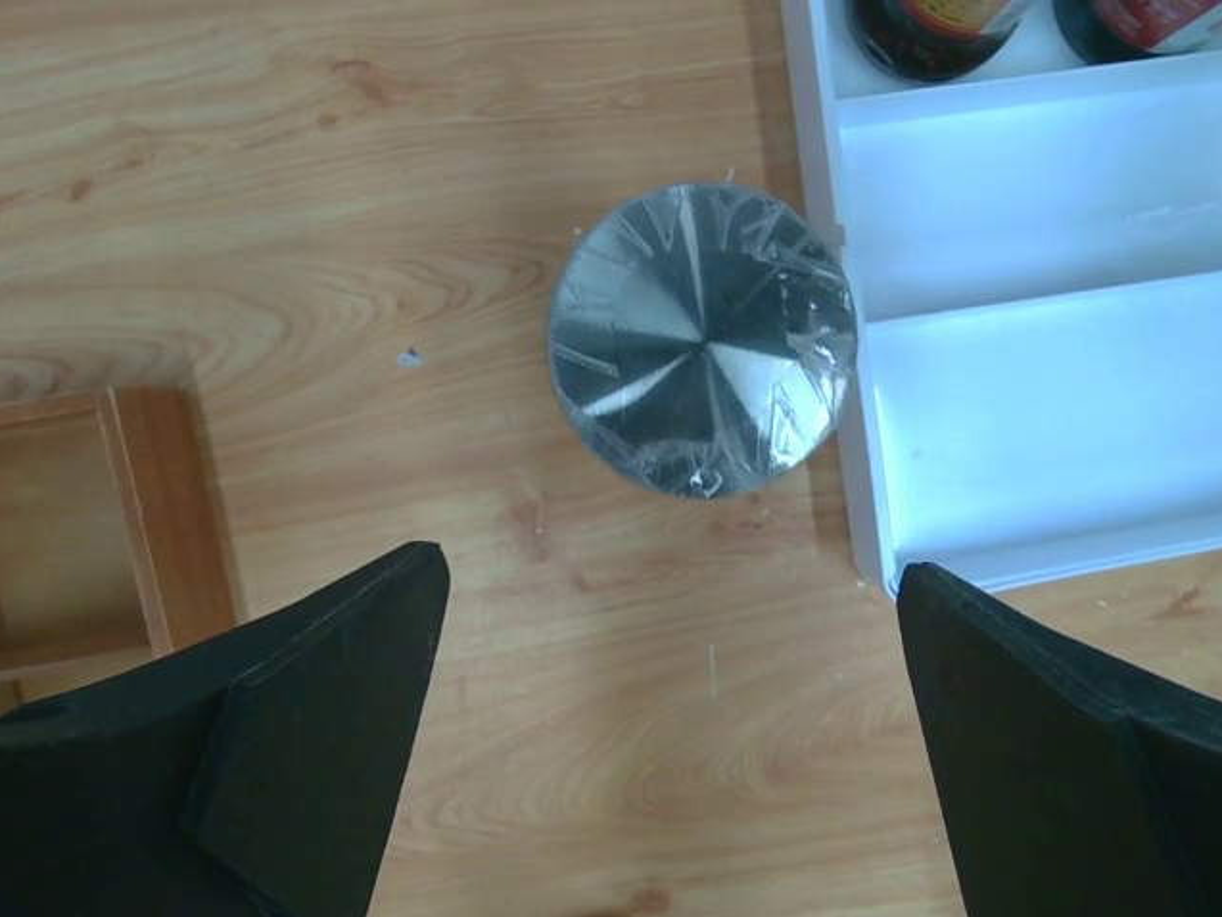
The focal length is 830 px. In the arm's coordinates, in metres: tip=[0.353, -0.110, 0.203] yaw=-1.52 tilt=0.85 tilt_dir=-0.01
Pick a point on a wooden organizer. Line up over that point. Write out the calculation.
Wooden organizer: pixel (33, 555)
Where the gripper would land: (638, 503)
Error right in the image ≈ -0.235 m
Error up in the image ≈ -0.024 m
Image right, in the arm's axes = (cos(yaw), sin(yaw)) = (cos(-1.52), sin(-1.52)) = (0.051, -0.999)
Image up, in the arm's axes = (-sin(yaw), cos(yaw)) = (0.999, 0.051)
Move = error right * image right + error up * image up = -0.235 * (0.051, -0.999) + (-0.024) * (0.999, 0.051) = (-0.036, 0.234) m
New position = tip + move = (0.353, -0.110) + (-0.036, 0.234) = (0.317, 0.124) m
Length of the move = sqrt((-0.036)^2 + 0.234^2) = 0.237 m
Lined up before moving (within 0.02 m)? 0.237 >= 0.02, so no
